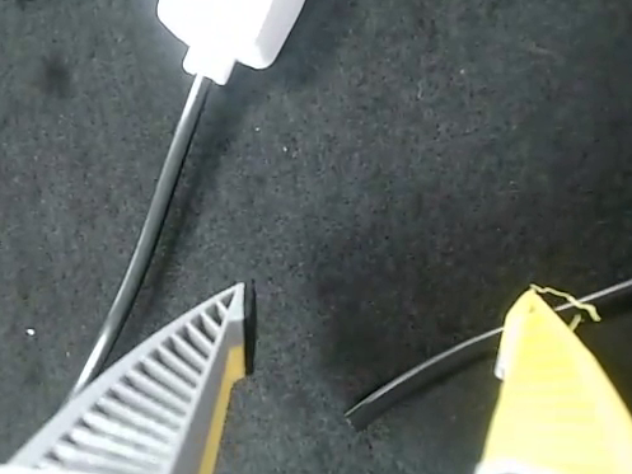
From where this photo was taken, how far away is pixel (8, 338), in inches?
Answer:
6.4 in.
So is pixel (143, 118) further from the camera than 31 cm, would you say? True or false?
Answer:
False.
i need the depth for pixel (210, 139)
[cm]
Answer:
14.9 cm.
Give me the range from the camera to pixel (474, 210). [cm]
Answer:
13.1 cm.
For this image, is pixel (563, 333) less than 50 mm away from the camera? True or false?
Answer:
False.
